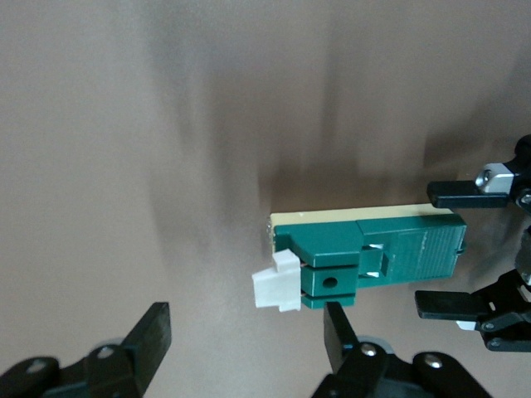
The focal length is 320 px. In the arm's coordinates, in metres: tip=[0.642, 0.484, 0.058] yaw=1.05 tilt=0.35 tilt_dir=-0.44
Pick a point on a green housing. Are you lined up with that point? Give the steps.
Green housing: at (345, 256)
Spot straight below the gripper: (247, 244)
Error right in the image: about 0.054 m
Error up in the image: about 0.020 m (measured parallel to the ground, though from here the point appears below the landing spot)
Image right, in the arm's axes = (cos(yaw), sin(yaw)) = (cos(1.05), sin(1.05)) = (0.498, 0.867)
Image up, in the arm's axes = (-sin(yaw), cos(yaw)) = (-0.867, 0.498)
Move = error right * image right + error up * image up = 0.054 * (0.498, 0.867) + 0.020 * (-0.867, 0.498) = (0.010, 0.057) m
Target = tip + move = (0.642, 0.484) + (0.010, 0.057) = (0.652, 0.541) m
Distance to move = sqrt(0.010^2 + 0.057^2) = 0.058 m
Lined up (within 0.02 m)? 0.058 >= 0.02, so no
